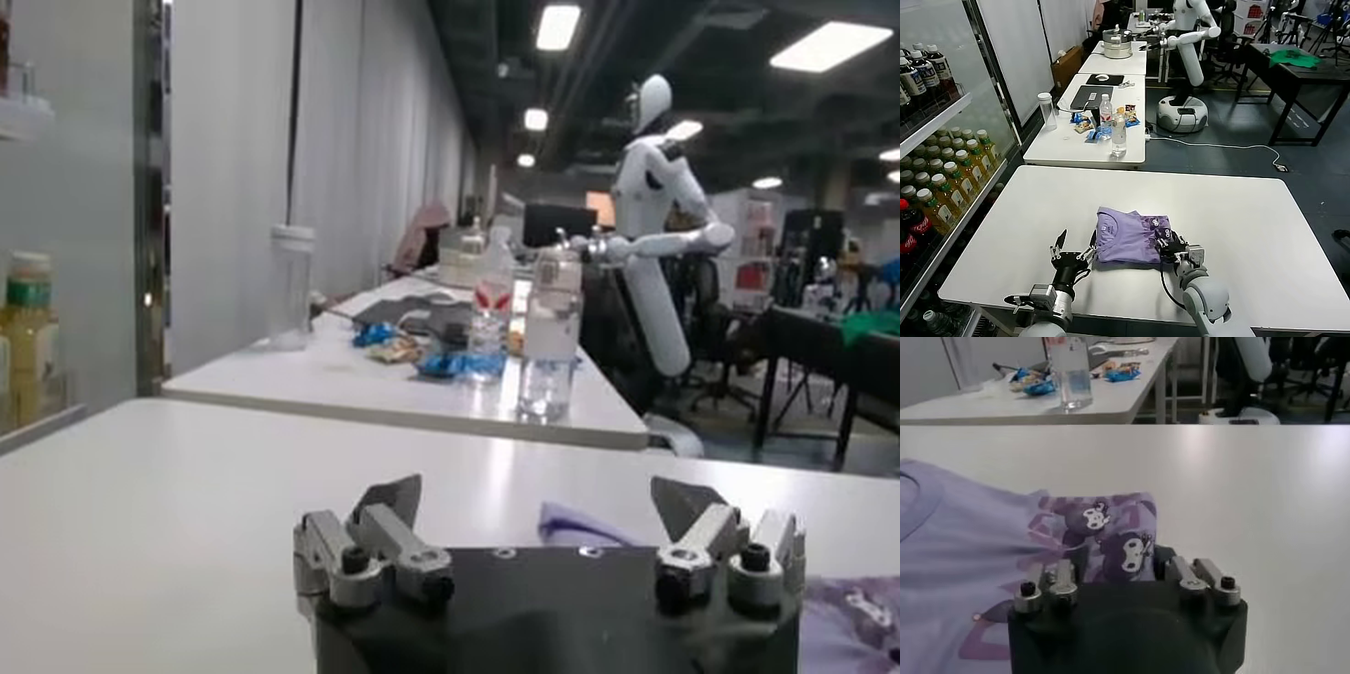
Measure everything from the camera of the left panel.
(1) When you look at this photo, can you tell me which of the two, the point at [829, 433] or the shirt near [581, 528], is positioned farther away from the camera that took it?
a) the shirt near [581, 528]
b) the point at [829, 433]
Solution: b
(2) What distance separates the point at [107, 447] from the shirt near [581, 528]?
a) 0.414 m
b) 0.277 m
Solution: a
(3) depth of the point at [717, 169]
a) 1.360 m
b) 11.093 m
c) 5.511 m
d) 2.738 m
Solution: c
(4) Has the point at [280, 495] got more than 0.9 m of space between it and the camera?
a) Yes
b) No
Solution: b
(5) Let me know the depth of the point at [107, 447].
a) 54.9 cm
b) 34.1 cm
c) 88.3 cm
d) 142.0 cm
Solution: a
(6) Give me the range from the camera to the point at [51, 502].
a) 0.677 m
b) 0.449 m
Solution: b
